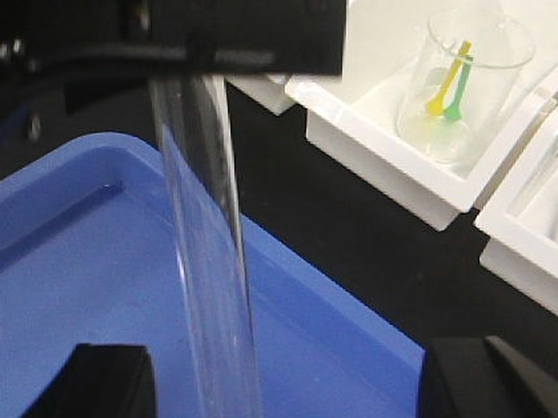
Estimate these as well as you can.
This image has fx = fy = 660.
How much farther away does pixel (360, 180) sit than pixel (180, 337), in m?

0.110

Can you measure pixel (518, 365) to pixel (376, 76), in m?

0.473

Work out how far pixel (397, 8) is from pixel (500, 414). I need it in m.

0.476

